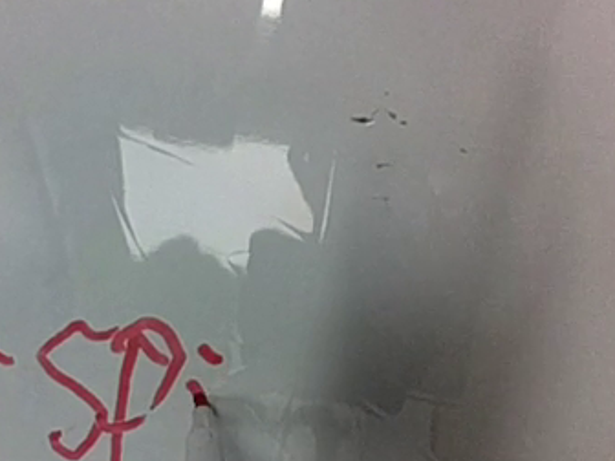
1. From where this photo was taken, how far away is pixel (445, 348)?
0.134 m.
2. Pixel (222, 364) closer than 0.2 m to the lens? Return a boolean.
True
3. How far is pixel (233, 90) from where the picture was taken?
0.128 m.
